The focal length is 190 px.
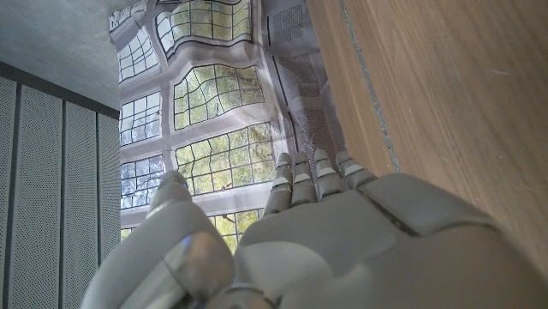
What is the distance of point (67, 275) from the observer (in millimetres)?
1084

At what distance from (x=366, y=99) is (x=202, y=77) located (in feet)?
1.640

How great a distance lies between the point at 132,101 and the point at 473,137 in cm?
96.6

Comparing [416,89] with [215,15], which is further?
[215,15]

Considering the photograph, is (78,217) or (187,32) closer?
(187,32)

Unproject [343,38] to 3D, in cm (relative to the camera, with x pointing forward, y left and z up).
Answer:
(39.8, -15.4, 23.3)

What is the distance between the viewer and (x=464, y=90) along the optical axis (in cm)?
15.8

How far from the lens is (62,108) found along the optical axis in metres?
1.230

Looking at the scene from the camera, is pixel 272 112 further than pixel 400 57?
Yes

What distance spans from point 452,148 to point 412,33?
0.118 metres

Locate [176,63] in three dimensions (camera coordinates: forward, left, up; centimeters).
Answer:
(68.5, 33.5, 31.5)

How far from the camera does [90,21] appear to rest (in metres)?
0.912

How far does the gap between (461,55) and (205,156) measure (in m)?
0.591

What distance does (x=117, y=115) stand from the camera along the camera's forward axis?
1583 mm

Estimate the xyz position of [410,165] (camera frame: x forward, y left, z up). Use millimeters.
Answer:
(261, -193, -7)

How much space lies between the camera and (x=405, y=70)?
22.6 cm

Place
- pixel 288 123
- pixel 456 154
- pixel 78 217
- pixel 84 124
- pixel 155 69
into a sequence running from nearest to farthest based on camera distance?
pixel 456 154
pixel 288 123
pixel 155 69
pixel 78 217
pixel 84 124

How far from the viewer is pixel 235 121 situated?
0.585 metres

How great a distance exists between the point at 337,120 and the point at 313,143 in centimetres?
12.1

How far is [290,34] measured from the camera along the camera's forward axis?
0.685 meters

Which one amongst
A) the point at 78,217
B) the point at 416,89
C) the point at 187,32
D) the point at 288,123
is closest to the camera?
the point at 416,89

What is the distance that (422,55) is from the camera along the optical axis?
19.5 centimetres

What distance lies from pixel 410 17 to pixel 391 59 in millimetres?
53
